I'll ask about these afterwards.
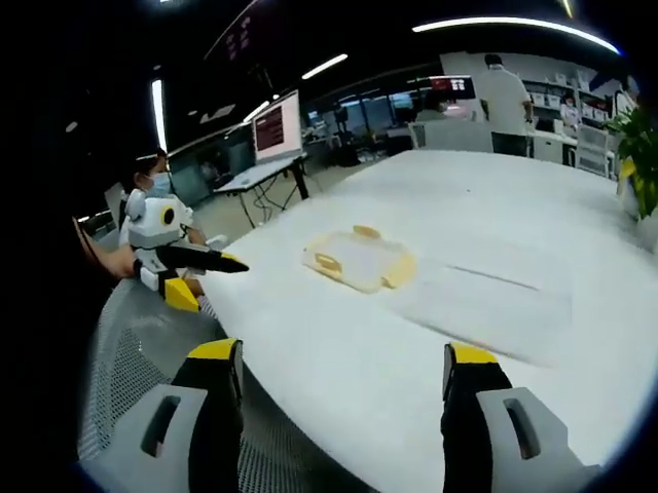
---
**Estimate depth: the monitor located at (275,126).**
Close to 732 mm.

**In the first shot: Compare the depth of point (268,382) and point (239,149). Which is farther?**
The farther one is point (239,149).

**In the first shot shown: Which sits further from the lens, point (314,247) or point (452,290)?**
Point (314,247) lies farther out.

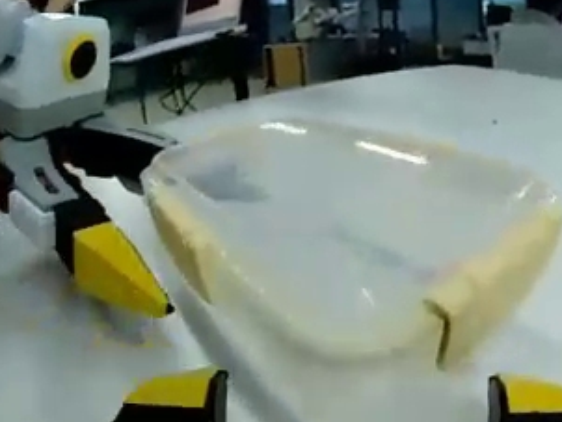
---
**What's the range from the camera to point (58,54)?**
The camera is 179 mm from point (58,54).

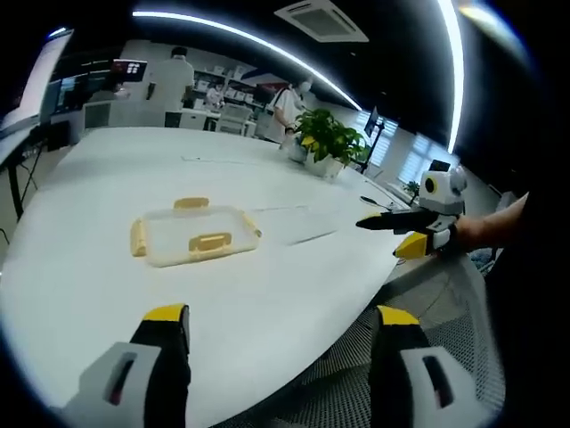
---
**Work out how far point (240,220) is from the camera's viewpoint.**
Approximately 338 mm.

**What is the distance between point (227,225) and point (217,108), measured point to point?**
About 4206 mm.

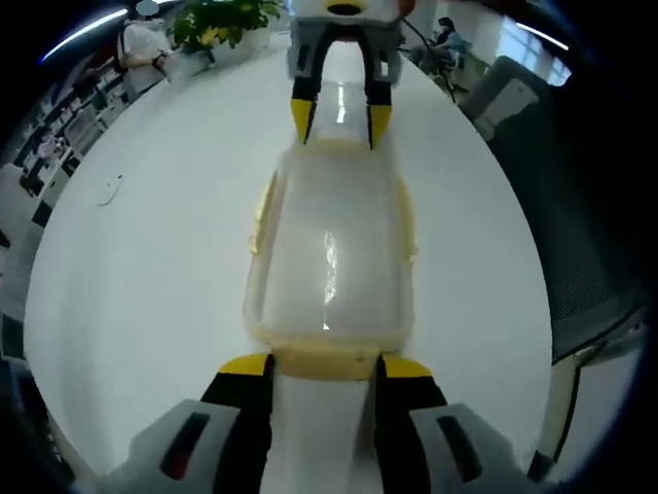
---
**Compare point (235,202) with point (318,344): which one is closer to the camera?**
Point (318,344).

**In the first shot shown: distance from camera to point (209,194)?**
4590 mm, roughly.

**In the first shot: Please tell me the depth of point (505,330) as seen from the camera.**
Close to 174 mm.

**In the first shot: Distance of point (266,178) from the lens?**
Estimated at 610 mm.

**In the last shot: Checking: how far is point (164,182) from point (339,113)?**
I'd say 238 mm.

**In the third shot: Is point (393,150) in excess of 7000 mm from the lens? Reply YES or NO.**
NO

